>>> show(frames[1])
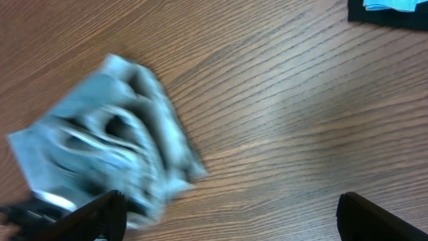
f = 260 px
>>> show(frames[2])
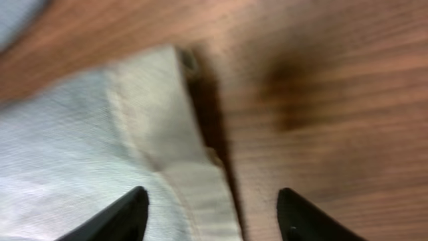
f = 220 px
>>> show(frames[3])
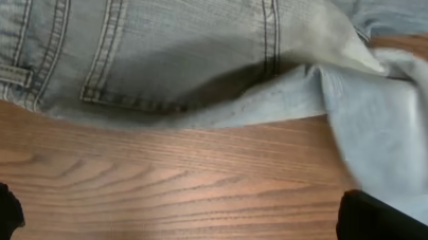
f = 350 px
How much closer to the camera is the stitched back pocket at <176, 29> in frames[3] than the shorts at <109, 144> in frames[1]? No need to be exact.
5 cm.

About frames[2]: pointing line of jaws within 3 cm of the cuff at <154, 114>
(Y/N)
N.

